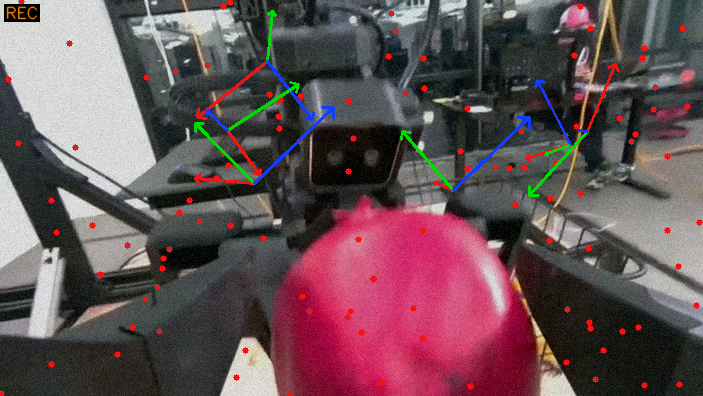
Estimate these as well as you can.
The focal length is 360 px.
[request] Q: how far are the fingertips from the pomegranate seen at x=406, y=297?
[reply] 2 cm
